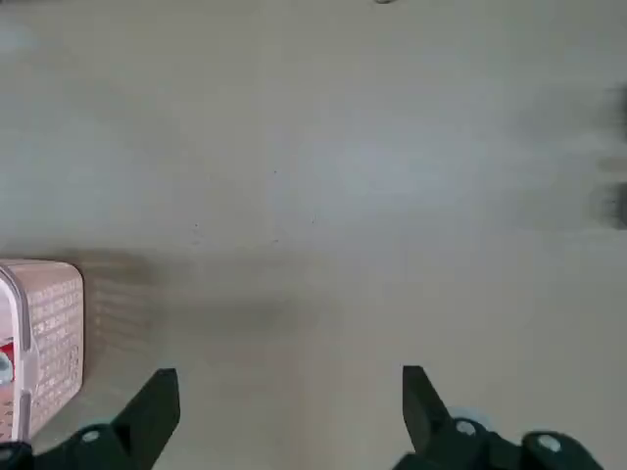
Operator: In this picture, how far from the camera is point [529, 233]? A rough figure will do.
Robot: Roughly 606 mm
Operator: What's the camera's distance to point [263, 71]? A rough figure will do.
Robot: Roughly 595 mm
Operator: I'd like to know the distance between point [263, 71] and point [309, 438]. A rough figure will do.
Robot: Roughly 609 mm
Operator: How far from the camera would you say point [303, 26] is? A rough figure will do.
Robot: Roughly 589 mm
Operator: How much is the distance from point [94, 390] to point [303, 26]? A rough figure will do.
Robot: Roughly 693 mm
